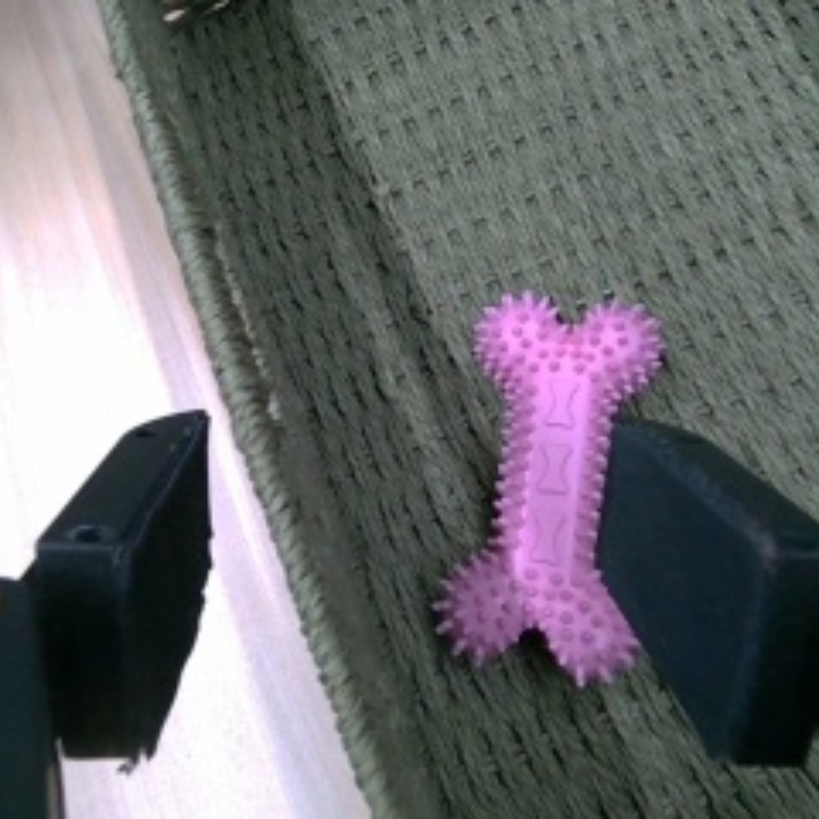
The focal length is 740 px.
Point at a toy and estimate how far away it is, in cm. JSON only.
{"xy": [554, 462], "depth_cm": 22.0}
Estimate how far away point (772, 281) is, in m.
0.253
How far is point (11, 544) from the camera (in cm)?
28.2
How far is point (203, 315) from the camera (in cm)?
15.7
